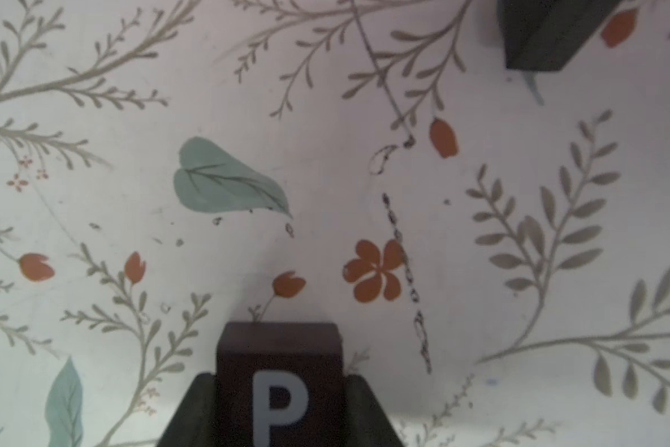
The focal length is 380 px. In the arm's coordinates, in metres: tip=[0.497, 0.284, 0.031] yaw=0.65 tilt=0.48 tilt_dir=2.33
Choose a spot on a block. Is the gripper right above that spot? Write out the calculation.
Block: pixel (279, 362)
Spot straight below the gripper: (282, 401)
Gap right in the image ~ 0.000 m
Gap up in the image ~ 0.011 m
Image right, in the arm's axes = (cos(yaw), sin(yaw)) = (cos(0.65), sin(0.65)) = (0.796, 0.605)
Image up, in the arm's axes = (-sin(yaw), cos(yaw)) = (-0.605, 0.796)
Move = gap right * image right + gap up * image up = 0.000 * (0.796, 0.605) + 0.011 * (-0.605, 0.796) = (-0.007, 0.009) m
Goal = tip + move = (0.497, 0.284) + (-0.007, 0.009) = (0.490, 0.293) m
Length of the move = sqrt((-0.007)**2 + 0.009**2) = 0.011 m
Lined up (within 0.02 m)? 0.011 < 0.02, so yes
